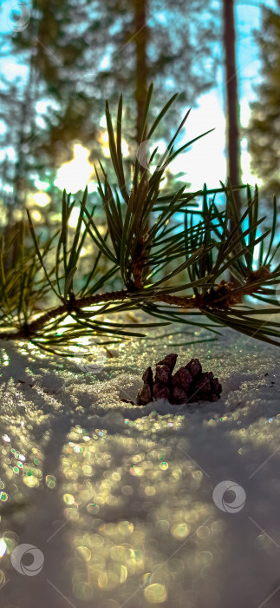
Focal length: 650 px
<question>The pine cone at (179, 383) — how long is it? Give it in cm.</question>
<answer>4</answer>
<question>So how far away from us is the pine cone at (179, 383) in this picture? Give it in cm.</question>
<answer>36</answer>
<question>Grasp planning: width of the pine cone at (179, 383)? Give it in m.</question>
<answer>0.03</answer>
